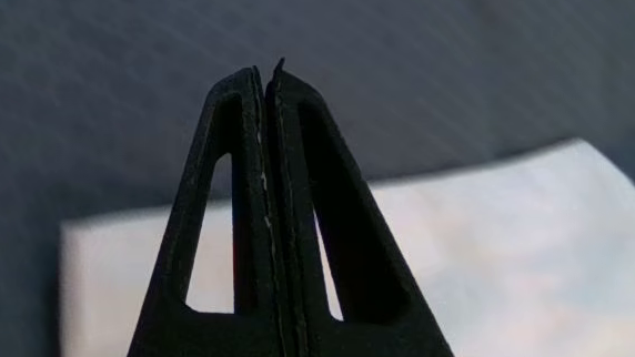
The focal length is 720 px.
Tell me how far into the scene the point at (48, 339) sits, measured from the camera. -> That's 16.0 cm.
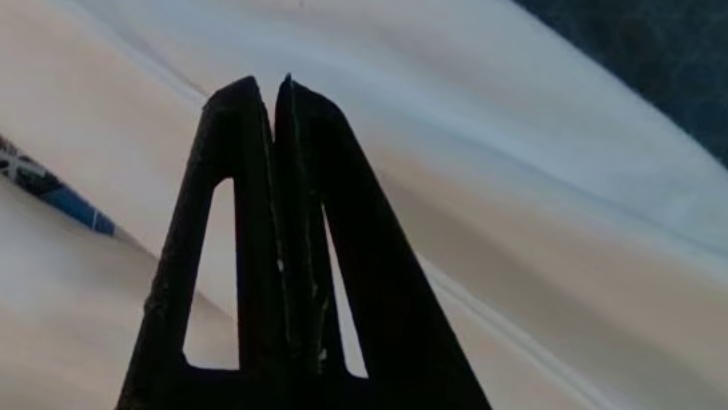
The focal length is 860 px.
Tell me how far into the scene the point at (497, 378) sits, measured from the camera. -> That's 17.1 cm.
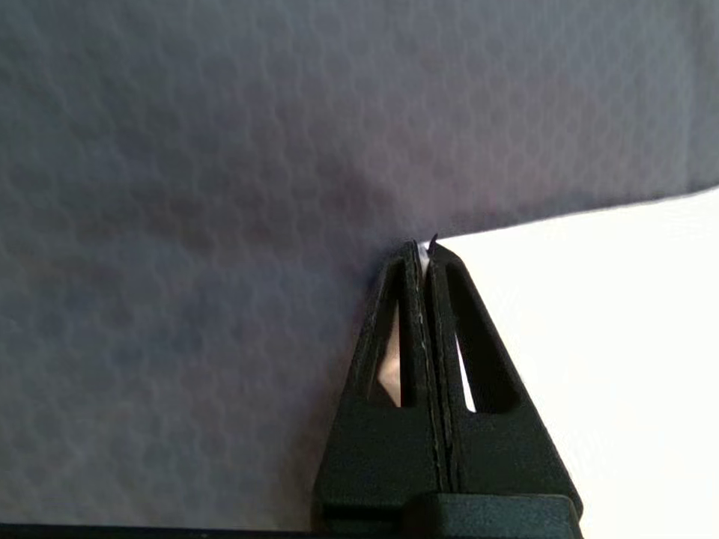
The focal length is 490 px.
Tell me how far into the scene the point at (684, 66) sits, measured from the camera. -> That's 18.4 cm.
